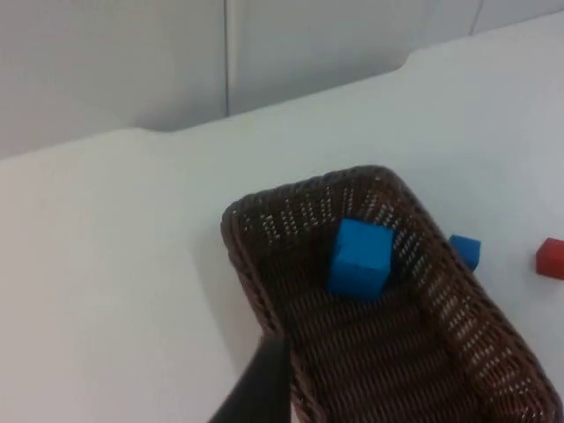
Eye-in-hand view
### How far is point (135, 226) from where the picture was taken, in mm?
573

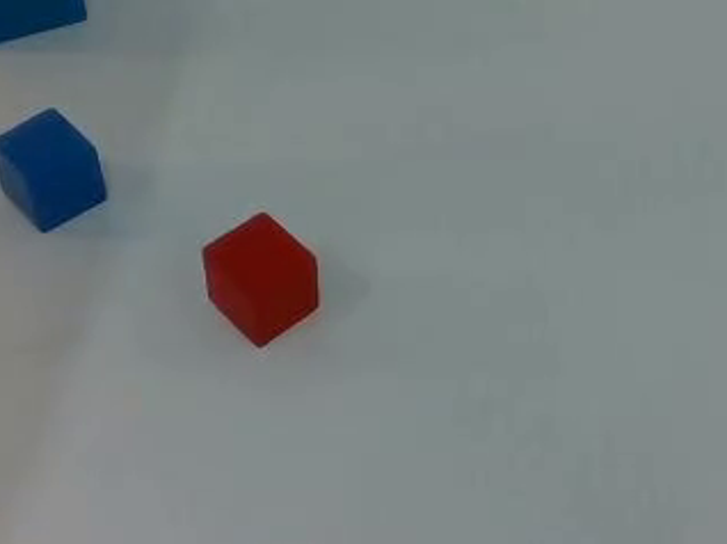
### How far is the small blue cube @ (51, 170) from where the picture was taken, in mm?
512

